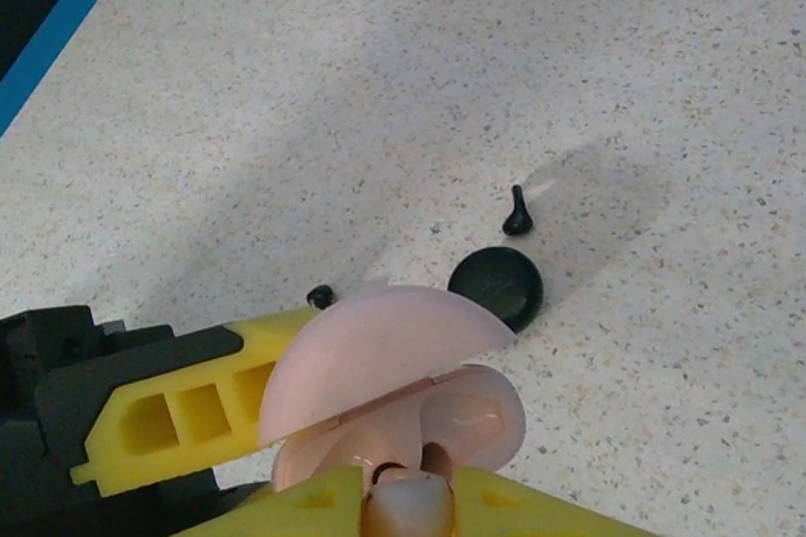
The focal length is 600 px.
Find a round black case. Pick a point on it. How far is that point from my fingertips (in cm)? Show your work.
Where the fingertips would meet: pixel (408, 499), depth: about 9.3 cm
Round black case: pixel (496, 286), depth: about 30.4 cm
Ahead = object depth - fingertip depth = 30.4 - 9.3 = 21.1 cm
Right of the fingertips: about 4.7 cm
Down from the fingertips: about -3.0 cm
Total distance = sqrt(ahead^2 + right^2 + down^2) = sqrt(21.1^2 + 4.7^2 + (-3.0)^2) = 21.8 cm
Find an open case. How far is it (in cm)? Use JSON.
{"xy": [444, 416], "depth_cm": 11.2}
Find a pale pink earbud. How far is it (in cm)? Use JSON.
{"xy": [410, 534], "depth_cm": 8.1}
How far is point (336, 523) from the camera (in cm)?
7.2
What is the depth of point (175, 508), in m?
0.146
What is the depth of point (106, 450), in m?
0.111
